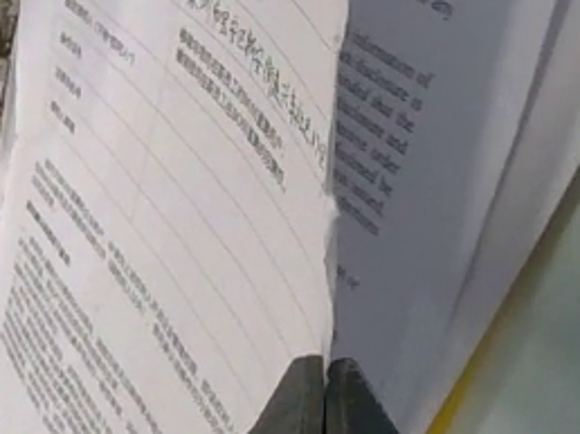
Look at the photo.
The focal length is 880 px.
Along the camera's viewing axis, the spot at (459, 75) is 15.2 cm out.
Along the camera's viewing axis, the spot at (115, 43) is 24.8 cm out.
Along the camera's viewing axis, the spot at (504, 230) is 14.6 cm out.
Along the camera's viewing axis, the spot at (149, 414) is 24.1 cm out.
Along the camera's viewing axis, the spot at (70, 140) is 27.2 cm out.
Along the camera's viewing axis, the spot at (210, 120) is 21.3 cm out.
